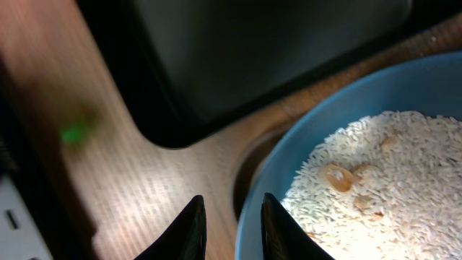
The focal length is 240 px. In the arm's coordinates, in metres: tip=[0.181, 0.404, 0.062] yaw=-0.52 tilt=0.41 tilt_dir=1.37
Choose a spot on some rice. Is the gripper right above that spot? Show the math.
Rice: at (382, 180)
Spot straight below the gripper: (242, 176)
Error right in the image ≈ 0.087 m
Error up in the image ≈ 0.003 m
Image right, in the arm's axes = (cos(yaw), sin(yaw)) = (cos(-0.52), sin(-0.52)) = (0.868, -0.497)
Image up, in the arm's axes = (-sin(yaw), cos(yaw)) = (0.497, 0.868)
Move = error right × image right + error up × image up = 0.087 × (0.868, -0.497) + 0.003 × (0.497, 0.868) = (0.077, -0.041) m
Target = tip + move = (0.181, 0.404) + (0.077, -0.041) = (0.258, 0.363) m
Distance to move = √(0.077² + (-0.041)²) = 0.087 m
Lined up (within 0.02 m)? 0.087 ≥ 0.02, so no
